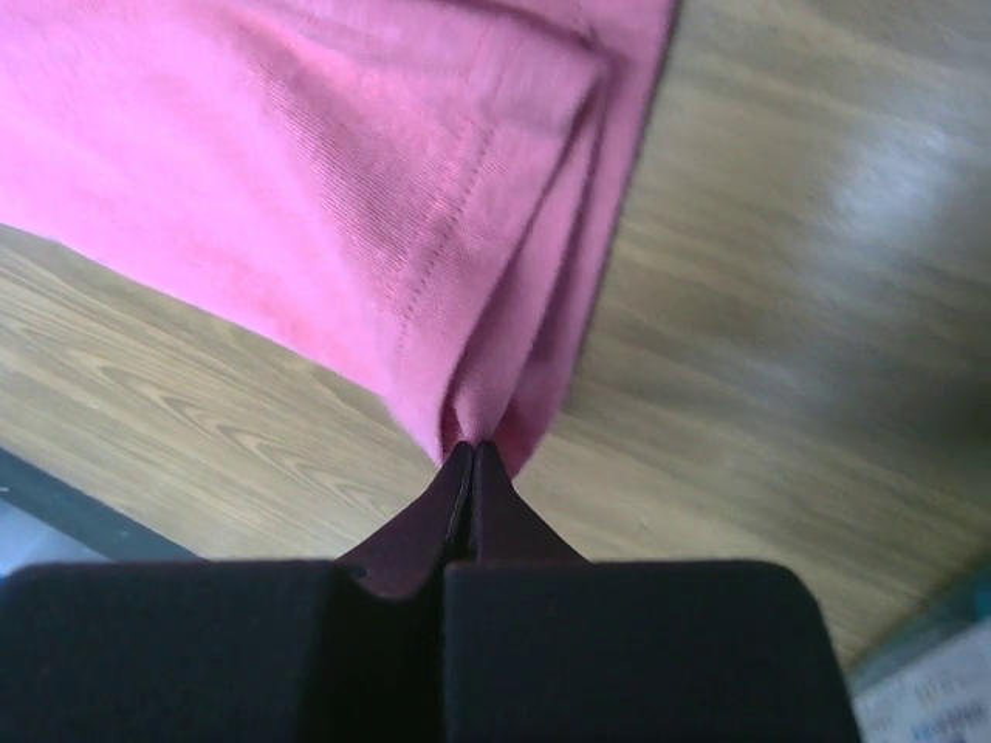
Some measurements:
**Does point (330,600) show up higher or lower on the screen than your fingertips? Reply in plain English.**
Point (330,600) is lower in the photo.

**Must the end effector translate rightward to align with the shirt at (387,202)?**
nope

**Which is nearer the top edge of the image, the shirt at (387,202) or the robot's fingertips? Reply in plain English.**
The shirt at (387,202) is nearer the top of the image than the robot's fingertips.

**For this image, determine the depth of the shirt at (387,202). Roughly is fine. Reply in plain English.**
The shirt at (387,202) appears at a camera distance of 5 inches.

